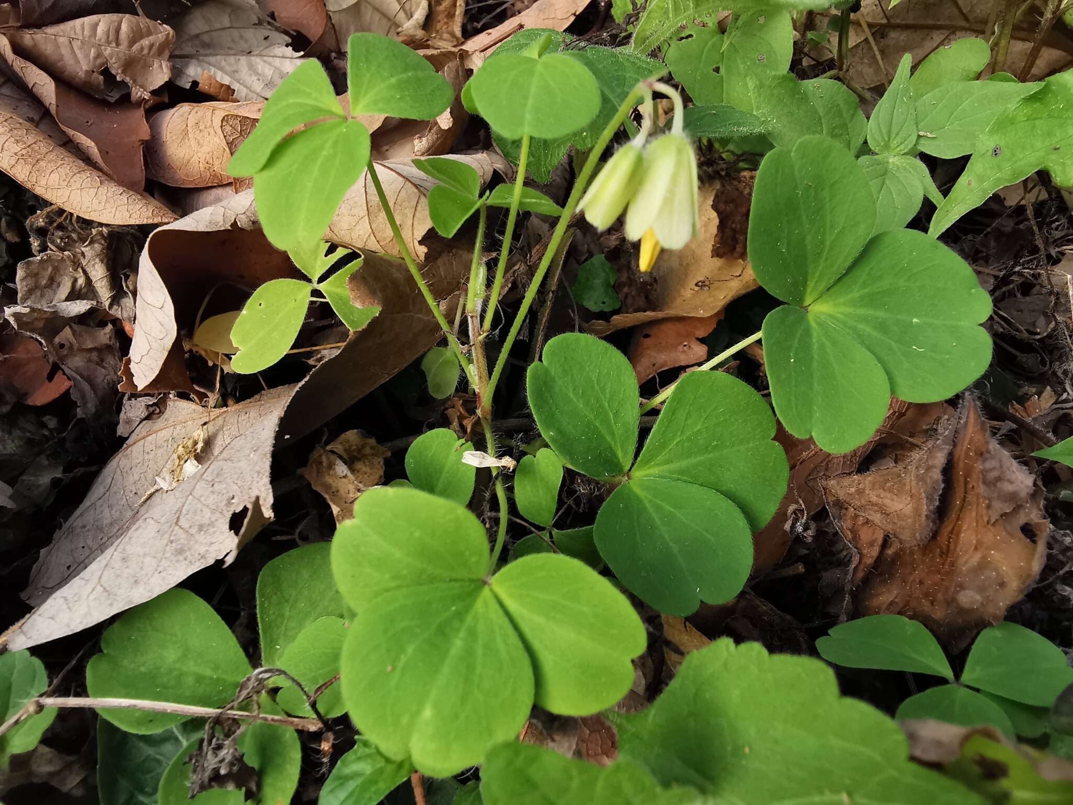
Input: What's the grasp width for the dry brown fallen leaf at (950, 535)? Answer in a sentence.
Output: I'd put it at 3.8 centimetres.
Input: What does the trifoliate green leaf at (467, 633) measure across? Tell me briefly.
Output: About 4.6 centimetres, judging by the image.
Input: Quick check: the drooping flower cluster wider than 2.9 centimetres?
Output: No
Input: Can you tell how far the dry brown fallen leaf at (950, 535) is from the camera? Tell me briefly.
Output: Estimated at 15.9 centimetres.
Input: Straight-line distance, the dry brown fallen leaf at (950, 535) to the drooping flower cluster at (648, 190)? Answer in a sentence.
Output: I get 9.3 centimetres.
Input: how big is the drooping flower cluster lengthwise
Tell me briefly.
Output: Somewhere around 2.7 centimetres.
